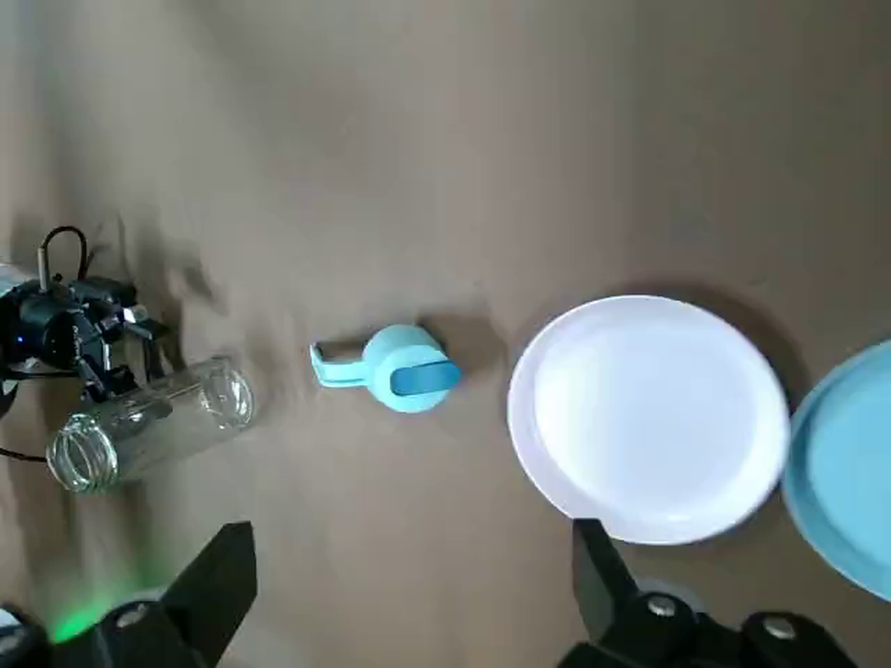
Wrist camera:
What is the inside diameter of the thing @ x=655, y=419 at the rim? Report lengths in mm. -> 175 mm
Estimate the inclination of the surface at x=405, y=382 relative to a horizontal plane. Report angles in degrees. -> 34°
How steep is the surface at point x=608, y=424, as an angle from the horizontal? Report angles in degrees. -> 1°
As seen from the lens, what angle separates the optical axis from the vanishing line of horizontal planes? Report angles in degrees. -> 62°
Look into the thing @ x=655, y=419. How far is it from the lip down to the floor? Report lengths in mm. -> 13 mm
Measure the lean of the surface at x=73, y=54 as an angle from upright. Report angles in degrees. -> 90°
